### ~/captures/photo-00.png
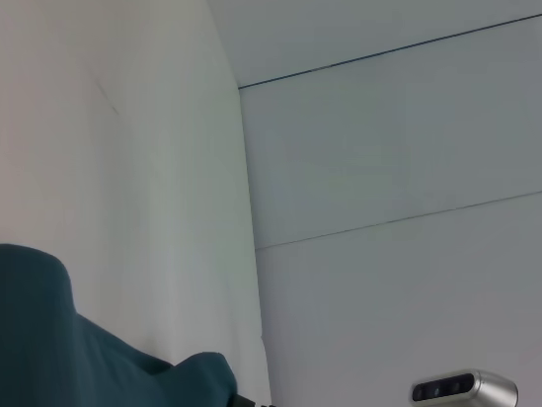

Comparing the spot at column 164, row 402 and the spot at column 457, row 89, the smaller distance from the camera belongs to the spot at column 164, row 402.
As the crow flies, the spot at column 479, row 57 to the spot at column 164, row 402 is 1020 millimeters.
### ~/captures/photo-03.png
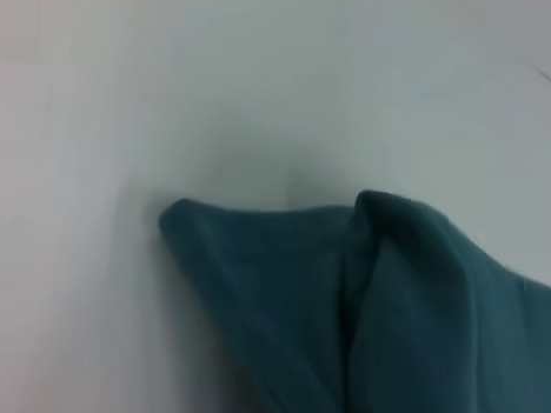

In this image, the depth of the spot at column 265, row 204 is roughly 266 millimeters.
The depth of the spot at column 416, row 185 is 328 millimeters.
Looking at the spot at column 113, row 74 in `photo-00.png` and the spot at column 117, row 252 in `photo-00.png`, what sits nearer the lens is the spot at column 117, row 252 in `photo-00.png`.
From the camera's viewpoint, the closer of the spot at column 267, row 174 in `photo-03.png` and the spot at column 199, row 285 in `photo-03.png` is the spot at column 199, row 285 in `photo-03.png`.
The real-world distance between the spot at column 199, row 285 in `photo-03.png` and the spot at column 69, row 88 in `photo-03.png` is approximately 75 millimeters.
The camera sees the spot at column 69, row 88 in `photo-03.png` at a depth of 224 millimeters.
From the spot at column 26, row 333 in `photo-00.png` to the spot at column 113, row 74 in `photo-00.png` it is 314 millimeters.
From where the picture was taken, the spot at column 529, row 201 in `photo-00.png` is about 1037 millimeters away.
